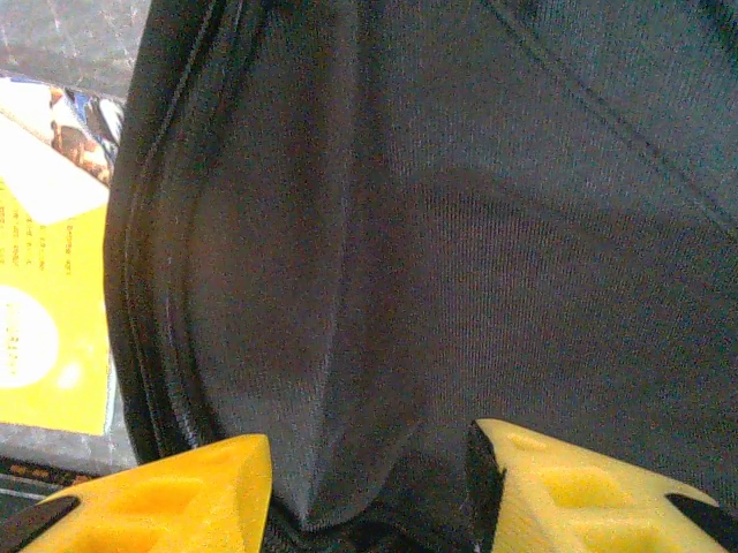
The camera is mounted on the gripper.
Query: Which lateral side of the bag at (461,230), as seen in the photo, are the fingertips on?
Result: left
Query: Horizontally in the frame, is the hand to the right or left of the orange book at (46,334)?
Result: right
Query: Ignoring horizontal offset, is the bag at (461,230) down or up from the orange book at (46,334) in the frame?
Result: up
